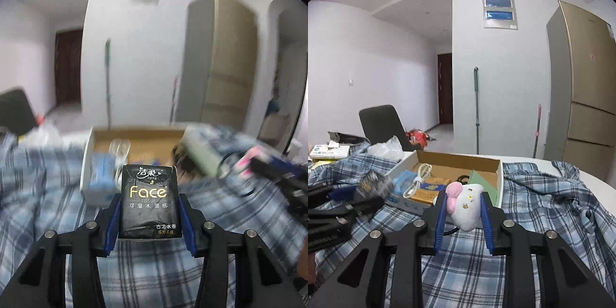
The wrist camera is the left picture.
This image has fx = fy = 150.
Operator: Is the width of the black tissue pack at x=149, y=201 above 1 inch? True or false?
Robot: true
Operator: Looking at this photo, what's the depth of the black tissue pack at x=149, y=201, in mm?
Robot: About 107 millimetres.
